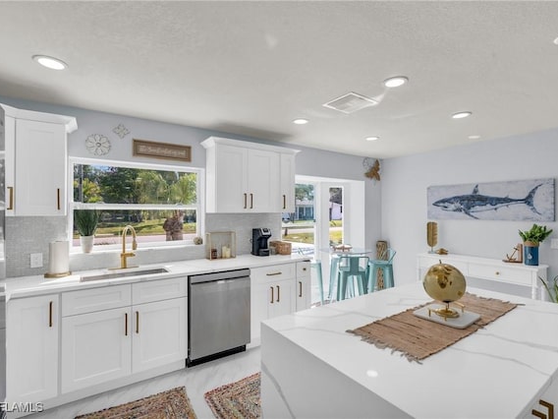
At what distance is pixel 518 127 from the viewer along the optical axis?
3.35 m

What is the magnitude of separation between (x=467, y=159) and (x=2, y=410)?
16.7ft

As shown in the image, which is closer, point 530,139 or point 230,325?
point 230,325

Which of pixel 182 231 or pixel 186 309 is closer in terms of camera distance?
pixel 186 309

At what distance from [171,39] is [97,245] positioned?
2.22m

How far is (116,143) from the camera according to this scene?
3.07 meters

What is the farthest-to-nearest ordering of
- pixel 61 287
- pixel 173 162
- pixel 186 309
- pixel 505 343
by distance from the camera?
1. pixel 173 162
2. pixel 186 309
3. pixel 61 287
4. pixel 505 343

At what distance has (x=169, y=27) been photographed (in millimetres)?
1608

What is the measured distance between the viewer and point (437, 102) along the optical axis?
2.60m

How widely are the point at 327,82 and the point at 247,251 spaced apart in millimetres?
2352

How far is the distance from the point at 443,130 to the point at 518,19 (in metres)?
2.15

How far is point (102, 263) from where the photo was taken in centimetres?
297

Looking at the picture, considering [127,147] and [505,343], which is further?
[127,147]

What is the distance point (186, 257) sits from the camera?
344 centimetres

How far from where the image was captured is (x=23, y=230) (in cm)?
264

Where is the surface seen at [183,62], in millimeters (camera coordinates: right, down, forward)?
(-620, -955, 1984)

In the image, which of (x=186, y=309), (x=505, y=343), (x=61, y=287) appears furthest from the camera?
(x=186, y=309)

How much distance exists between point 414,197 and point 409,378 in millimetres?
4382

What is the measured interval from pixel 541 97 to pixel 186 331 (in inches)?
148

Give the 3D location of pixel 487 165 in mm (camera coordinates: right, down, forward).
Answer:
(2847, -595, 4003)

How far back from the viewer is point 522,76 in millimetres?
2067

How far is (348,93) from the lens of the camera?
2428mm

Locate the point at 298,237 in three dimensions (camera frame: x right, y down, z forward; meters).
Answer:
(0.32, 0.45, 4.87)
